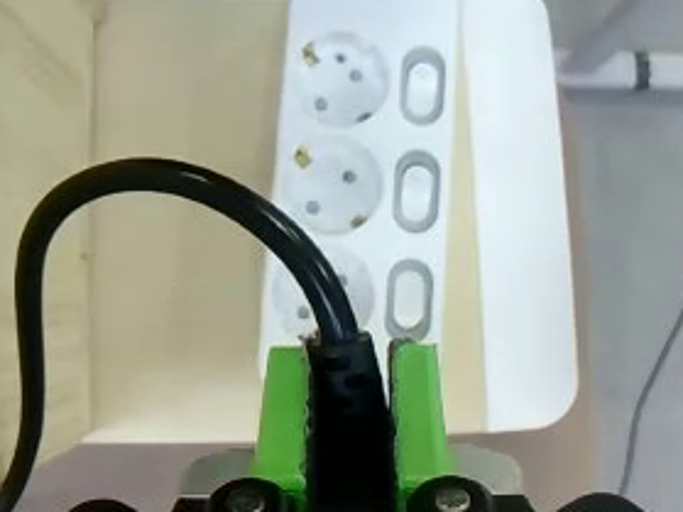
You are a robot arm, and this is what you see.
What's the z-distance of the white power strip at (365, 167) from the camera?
The depth is 33.3 centimeters.
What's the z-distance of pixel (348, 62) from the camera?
The depth is 33.6 centimeters.
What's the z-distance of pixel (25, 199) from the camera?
The depth is 28.1 centimeters.
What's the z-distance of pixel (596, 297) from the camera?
The depth is 130.7 centimeters.
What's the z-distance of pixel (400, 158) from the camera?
The depth is 33.4 centimeters.
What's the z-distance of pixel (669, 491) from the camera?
The depth is 128.8 centimeters.
